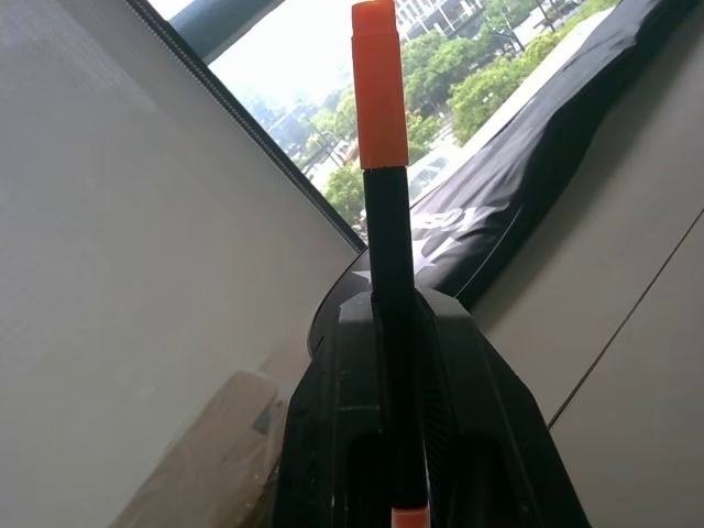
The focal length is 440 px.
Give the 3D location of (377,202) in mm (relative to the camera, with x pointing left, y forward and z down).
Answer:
(-5, 83, -12)

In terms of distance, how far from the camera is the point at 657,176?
291 millimetres

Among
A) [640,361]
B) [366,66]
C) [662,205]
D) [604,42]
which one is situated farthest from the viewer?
[604,42]

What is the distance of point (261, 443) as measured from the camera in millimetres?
304

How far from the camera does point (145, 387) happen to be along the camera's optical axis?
0.57m

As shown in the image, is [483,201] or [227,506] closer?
[227,506]

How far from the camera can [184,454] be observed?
0.36m

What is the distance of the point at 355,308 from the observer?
3.35 inches

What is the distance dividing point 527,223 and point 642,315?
0.11 m

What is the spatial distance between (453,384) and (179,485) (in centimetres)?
33.4

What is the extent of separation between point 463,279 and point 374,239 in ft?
0.76

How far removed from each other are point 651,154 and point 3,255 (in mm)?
654

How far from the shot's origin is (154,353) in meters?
0.57

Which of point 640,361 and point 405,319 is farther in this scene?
point 640,361

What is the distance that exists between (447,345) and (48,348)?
601 millimetres

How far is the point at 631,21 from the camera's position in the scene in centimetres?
39.8

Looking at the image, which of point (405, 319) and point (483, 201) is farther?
point (483, 201)

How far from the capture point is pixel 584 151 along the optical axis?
1.172ft

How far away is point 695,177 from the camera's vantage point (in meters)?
0.27

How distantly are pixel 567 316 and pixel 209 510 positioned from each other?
0.26 m

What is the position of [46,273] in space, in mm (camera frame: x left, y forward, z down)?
(369, 518, 10)

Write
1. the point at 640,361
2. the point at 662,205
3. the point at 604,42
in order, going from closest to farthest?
the point at 640,361, the point at 662,205, the point at 604,42

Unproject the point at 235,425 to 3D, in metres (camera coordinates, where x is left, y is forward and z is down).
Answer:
(0.092, 0.340, 0.126)
